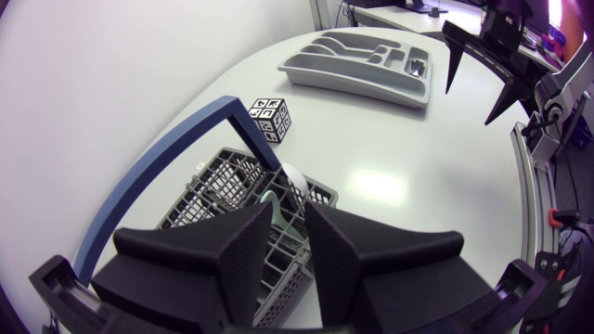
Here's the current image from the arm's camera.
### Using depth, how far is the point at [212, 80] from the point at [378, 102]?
57.0 cm

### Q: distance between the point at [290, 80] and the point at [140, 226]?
49.3 cm

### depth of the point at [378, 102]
40.8 cm

